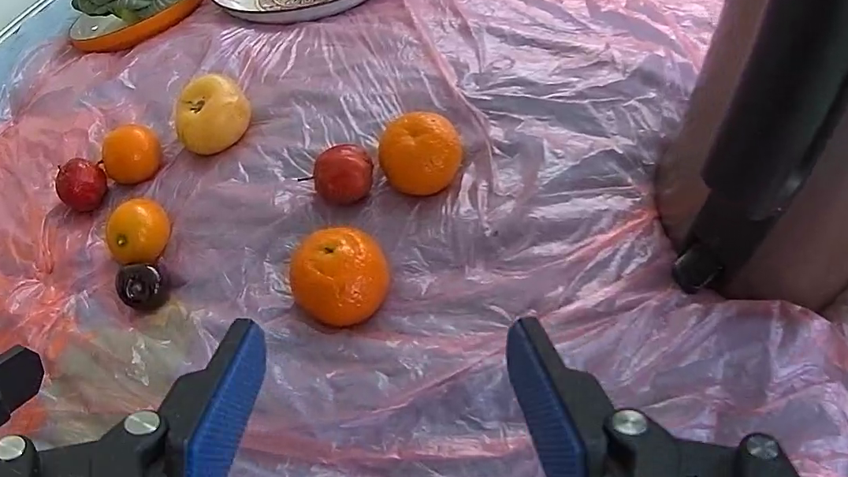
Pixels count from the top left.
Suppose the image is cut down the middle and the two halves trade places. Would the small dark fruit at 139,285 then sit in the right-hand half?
yes
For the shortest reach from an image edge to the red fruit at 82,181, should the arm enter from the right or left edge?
left
